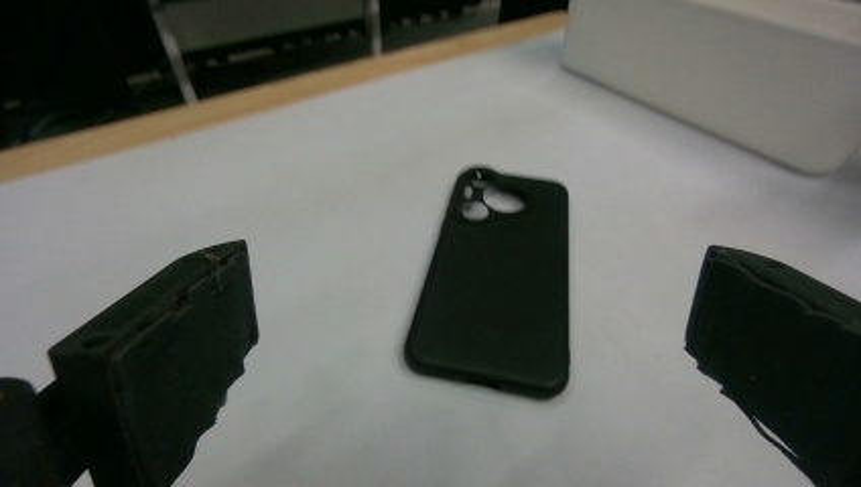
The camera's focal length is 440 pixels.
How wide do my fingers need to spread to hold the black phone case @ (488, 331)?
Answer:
7.4 centimetres
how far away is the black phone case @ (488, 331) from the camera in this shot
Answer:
21.4 centimetres
